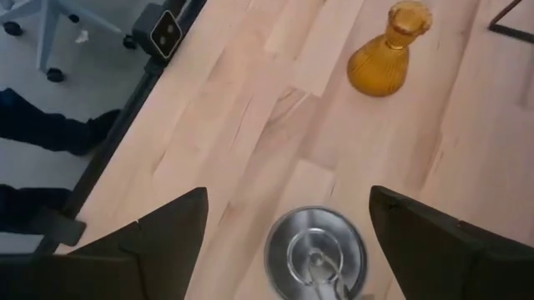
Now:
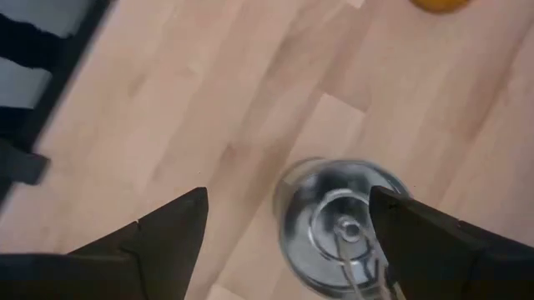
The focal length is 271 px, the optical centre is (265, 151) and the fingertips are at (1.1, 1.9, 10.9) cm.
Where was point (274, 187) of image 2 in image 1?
[266, 237]
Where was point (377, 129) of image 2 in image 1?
[345, 183]
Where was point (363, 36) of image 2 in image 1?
[325, 116]
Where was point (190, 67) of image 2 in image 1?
[197, 144]
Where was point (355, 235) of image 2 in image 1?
[322, 261]
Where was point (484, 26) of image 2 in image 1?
[413, 102]
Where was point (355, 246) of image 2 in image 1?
[322, 270]
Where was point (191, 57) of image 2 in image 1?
[198, 137]
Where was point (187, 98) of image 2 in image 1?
[195, 169]
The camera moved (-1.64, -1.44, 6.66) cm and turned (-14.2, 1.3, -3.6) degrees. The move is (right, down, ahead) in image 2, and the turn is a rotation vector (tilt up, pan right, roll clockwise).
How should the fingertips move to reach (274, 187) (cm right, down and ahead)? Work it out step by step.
Same point in image 1: (266, 237)
Lens distortion: small
With the camera's turn undone = (266, 237) rotated by (14.2, -1.3, 3.6) degrees = (257, 167)
Disparity in y = 167 - 187 = -20 px
Pixels from centre = 167 - 151 = 16 px
Depth = (focal length * move down - pixels from centre * move ahead) / disparity = (271 * (-1.44) - 16 * 6.66) / (-20) = (-390.24 - 106.56) / (-20) = -496.8 / (-20) = 24.8 cm
Right of the camera = (x - centre x) * depth / focal length = (274 - 265) * 24.8 / 271 = 0.8 cm
Down from the camera = (y - centre y) * depth / focal length = (187 - 151) * 24.8 / 271 = 3.3 cm
From the fingertips = (right, down, depth) - fingertips = (0.8, 3.3, 24.8) - (1.1, 1.9, 10.9) = (-0.3, 1.4, 13.9) cm
If I closed now, would that point be between the fingertips? no
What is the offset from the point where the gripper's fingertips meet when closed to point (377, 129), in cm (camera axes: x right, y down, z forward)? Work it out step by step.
Same point in image 1: (345, 183)
Lens distortion: small
With the camera's turn undone = (345, 183) rotated by (14.2, -1.3, 3.6) degrees = (338, 120)
Disparity in x = 338 - 377 = -39 px
Pixels from centre = 338 - 265 = 73 px
Depth = (focal length * move right - pixels from centre * move ahead) / disparity = (271 * (-1.64) - 73 * 6.66) / (-39) = (-444.44 - 486.18) / (-39) = -930.62 / (-39) = 23.9 cm
Right of the camera = (x - centre x) * depth / focal length = (377 - 265) * 23.9 / 271 = 9.9 cm
Down from the camera = (y - centre y) * depth / focal length = (129 - 151) * 23.9 / 271 = -1.9 cm
From the fingertips = (right, down, depth) - fingertips = (9.9, -1.9, 23.9) - (1.1, 1.9, 10.9) = (8.8, -3.8, 13.0) cm
If I closed now, would that point be between the fingertips? no
